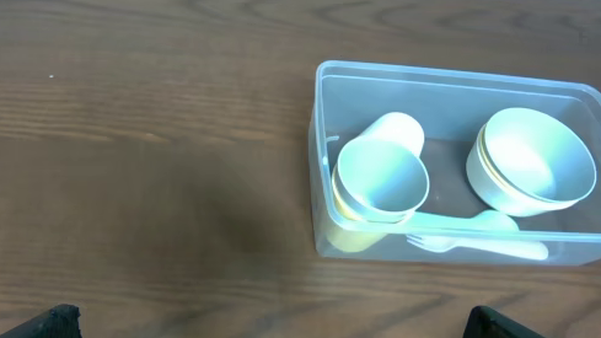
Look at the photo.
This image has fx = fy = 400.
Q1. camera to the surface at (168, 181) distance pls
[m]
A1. It's about 0.413 meters away.

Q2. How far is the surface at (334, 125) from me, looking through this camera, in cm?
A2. It's 47.4 centimeters away.

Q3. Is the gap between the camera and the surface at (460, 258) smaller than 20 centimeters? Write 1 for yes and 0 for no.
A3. 0

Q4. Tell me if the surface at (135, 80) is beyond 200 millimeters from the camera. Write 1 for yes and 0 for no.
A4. 1

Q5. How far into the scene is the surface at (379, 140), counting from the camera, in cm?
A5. Around 35.3 centimeters.

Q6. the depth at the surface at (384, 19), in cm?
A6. About 62.3 centimeters.

